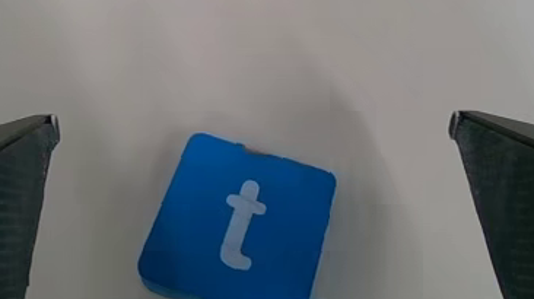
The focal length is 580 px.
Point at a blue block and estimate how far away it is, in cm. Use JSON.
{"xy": [234, 244], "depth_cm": 10.2}
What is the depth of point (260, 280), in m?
0.099
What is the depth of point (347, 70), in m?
0.137
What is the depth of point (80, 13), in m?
0.146
